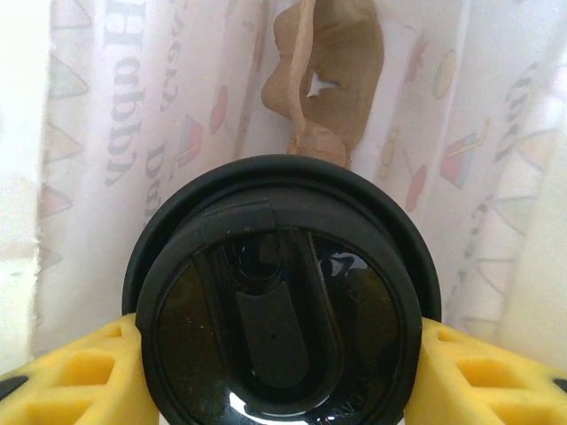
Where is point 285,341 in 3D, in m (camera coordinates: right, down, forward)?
(0.000, 0.031, 0.082)

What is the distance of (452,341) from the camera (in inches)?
3.10

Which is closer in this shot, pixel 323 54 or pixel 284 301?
pixel 284 301

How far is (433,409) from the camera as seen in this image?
0.214 ft

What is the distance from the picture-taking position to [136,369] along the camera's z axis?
6.6 cm

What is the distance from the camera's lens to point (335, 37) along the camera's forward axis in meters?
0.19

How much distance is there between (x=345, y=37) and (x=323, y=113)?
0.143ft

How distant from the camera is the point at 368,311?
0.08 meters

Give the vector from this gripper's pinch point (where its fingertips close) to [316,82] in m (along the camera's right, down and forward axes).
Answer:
(0.017, -0.108, 0.105)

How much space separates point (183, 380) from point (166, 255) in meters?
0.03

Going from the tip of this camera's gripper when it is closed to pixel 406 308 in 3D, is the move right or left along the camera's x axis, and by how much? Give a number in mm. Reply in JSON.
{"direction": "right", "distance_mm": 27}

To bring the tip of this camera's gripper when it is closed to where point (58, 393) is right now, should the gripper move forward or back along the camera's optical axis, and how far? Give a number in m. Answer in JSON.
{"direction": "back", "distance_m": 0.035}

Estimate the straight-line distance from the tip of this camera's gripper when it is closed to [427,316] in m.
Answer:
0.04

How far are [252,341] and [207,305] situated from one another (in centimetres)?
1.4

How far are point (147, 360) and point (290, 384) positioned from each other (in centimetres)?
3.4

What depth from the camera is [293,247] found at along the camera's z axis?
8.0 cm

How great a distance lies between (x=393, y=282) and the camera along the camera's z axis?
0.08 m

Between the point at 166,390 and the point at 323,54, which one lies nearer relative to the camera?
the point at 166,390

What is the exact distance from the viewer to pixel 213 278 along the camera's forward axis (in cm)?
8.1

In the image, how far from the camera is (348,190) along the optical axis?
9.2 cm

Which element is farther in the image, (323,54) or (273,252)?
(323,54)

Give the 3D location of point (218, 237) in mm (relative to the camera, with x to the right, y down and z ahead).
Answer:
(-15, 6, 78)

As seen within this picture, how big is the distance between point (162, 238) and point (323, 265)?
4.5cm

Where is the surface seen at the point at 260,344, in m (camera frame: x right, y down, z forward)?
(-0.006, 0.032, 0.082)

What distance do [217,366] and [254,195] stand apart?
0.138 ft
